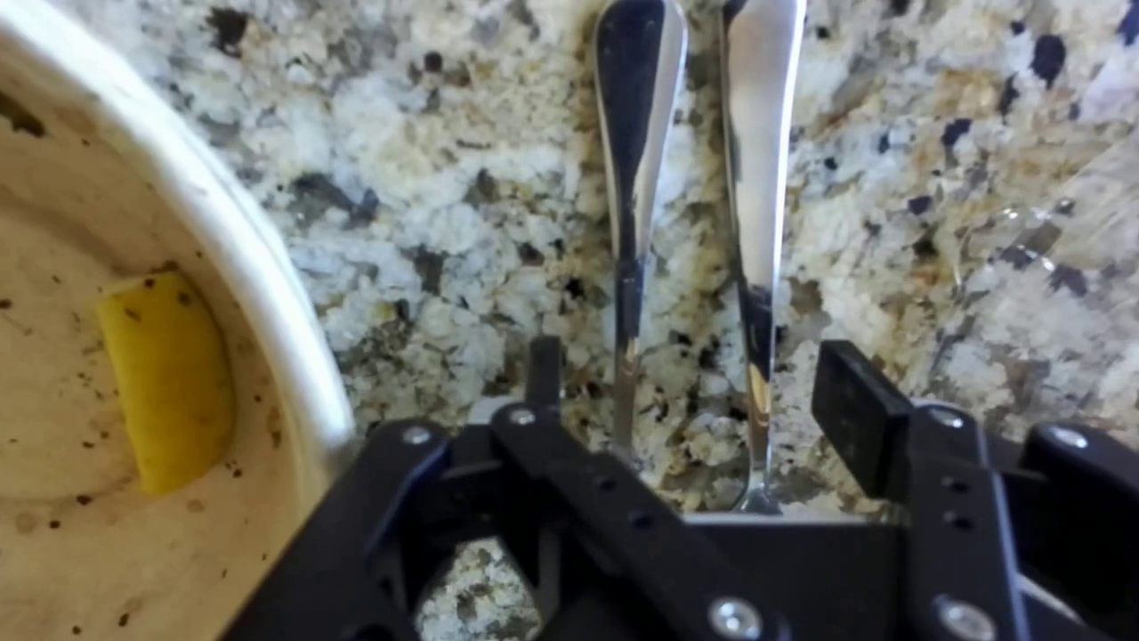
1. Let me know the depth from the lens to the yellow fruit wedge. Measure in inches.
6.1 inches
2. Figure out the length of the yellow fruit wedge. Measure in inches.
2.1 inches
